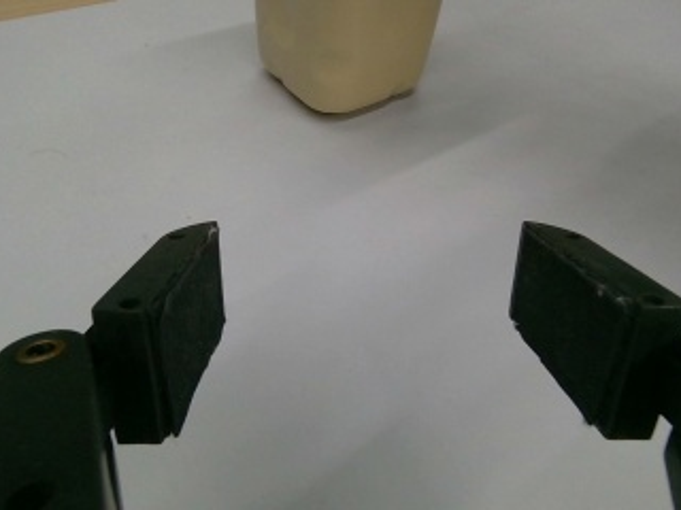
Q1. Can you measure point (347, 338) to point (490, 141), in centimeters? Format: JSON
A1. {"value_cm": 15.7}

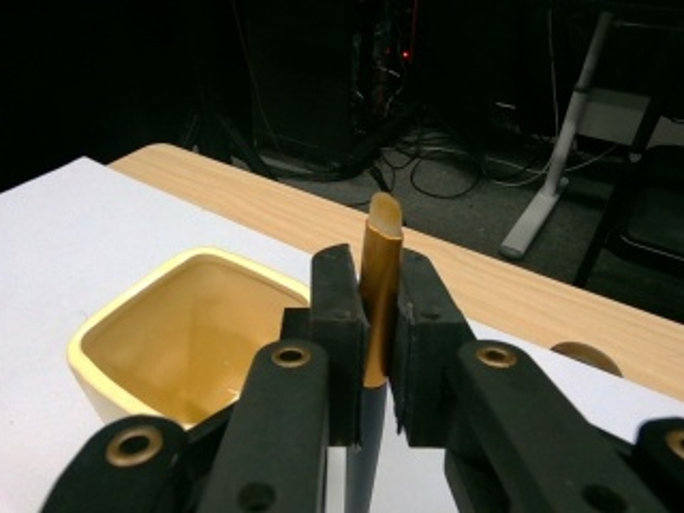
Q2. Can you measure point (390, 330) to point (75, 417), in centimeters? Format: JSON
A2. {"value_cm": 26.6}

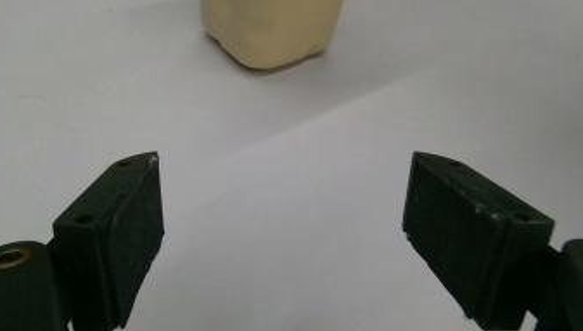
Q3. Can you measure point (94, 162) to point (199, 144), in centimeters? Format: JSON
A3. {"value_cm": 5.8}

